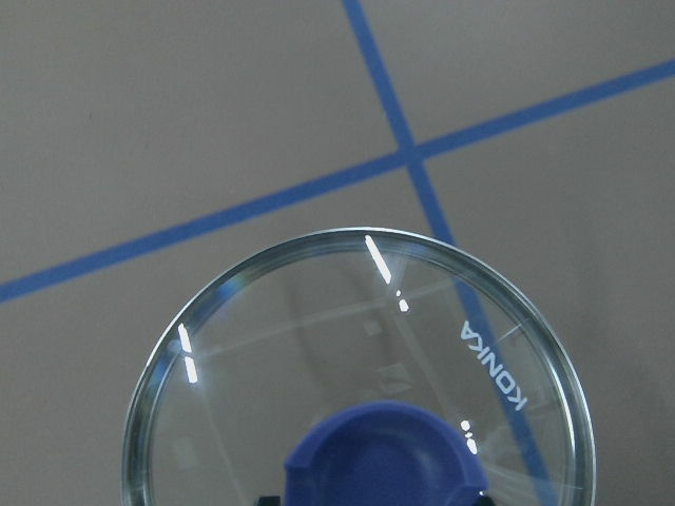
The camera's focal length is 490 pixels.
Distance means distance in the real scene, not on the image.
Question: Distance from the spot at pixel (389, 114) to the spot at pixel (112, 212)? A rough figure will do. Spell it out.
Answer: One hundred sixty-four millimetres

Question: What is the depth value of the spot at pixel (132, 475)? A rough figure will do. Spell it out.
Answer: One hundred ninety-six millimetres

Question: What's the range from the camera to the spot at pixel (389, 114)? A rough figure will do. Spell it out.
Answer: Two hundred seventy-nine millimetres

Question: What depth does the camera see the spot at pixel (112, 212) at? A rough figure will do. Spell it out.
Answer: Two hundred sixty-eight millimetres

Question: Any idea how far the spot at pixel (302, 292) is from the spot at pixel (23, 329)? A rough figure will do. Spell it out.
Answer: One hundred fifty millimetres

